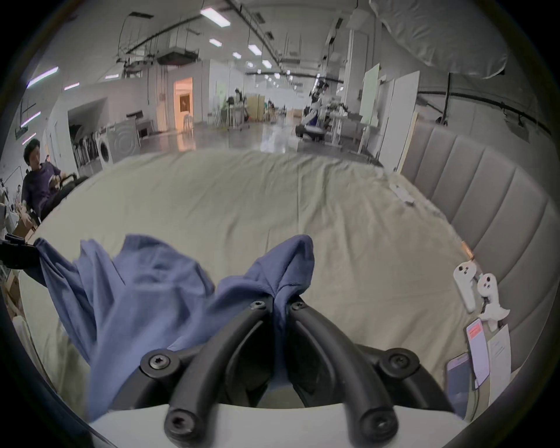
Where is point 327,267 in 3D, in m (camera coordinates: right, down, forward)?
(0.080, 0.075, 0.271)

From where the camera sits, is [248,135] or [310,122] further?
[248,135]

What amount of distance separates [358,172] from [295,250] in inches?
27.81

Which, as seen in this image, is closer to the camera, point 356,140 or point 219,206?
point 219,206

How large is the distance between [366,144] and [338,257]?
4246mm

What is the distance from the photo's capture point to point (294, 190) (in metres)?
0.474

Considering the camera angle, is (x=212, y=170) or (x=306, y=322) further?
(x=212, y=170)

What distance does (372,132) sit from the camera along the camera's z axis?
9.933 ft

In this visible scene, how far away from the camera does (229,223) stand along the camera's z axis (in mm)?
340

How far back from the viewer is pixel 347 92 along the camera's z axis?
3.763 meters

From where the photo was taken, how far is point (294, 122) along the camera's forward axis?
19.088 ft

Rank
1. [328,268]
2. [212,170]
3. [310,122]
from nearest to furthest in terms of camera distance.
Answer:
1. [328,268]
2. [212,170]
3. [310,122]

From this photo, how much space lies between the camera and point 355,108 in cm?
398.2

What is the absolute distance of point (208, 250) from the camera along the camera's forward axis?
10.96 inches

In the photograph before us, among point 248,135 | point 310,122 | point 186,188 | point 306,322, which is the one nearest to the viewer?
point 306,322

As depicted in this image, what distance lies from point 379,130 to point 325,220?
3553mm

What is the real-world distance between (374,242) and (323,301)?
0.191 metres

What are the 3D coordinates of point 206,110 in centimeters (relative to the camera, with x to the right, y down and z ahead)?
(-292.6, -451.2, 515.1)

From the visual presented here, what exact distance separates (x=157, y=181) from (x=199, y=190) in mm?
226

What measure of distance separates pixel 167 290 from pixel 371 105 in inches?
158.46

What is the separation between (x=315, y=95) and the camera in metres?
2.964

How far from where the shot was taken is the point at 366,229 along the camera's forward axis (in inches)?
14.15

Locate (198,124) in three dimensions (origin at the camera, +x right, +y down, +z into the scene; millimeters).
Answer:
(-3324, -4067, 5401)
